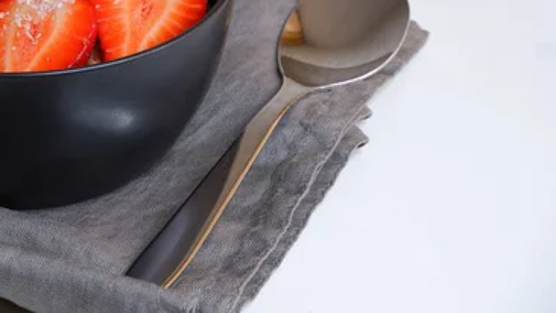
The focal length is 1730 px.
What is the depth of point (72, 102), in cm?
48.3
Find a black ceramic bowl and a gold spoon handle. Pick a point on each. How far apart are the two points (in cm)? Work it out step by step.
Black ceramic bowl: at (25, 107), depth: about 48.1 cm
Gold spoon handle: at (211, 195), depth: about 51.3 cm
Gap in the image plane: about 6.1 cm
Depth gap = 51.3 - 48.1 = 3.2 cm
Total distance = sqrt(gap in the image plane^2 + depth gap^2) = sqrt(6.1^2 + 3.2^2) = 6.9 cm
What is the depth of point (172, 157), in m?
0.536
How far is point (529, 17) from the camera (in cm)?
63.2
